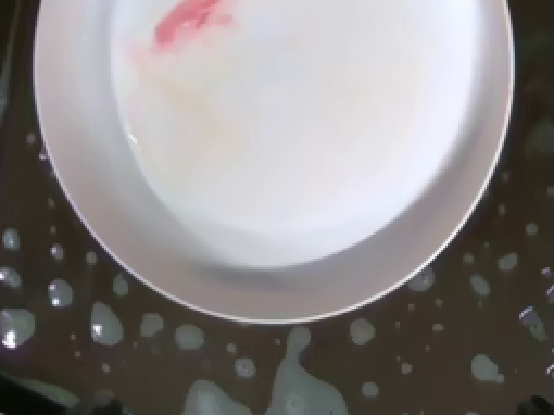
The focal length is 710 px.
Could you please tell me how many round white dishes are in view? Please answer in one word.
One
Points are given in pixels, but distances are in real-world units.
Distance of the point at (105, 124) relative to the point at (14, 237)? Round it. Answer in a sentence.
A straight line from the point at (14, 237) to the point at (105, 124) would be 7 cm long.
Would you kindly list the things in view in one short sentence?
There is a round white dish with a reddish-pink mark inside it, and a dark surface with drops of liquid.
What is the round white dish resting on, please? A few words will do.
A dark, wet surface
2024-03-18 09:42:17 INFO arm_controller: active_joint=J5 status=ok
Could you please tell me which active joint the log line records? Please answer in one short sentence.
The active joint recorded is J5.
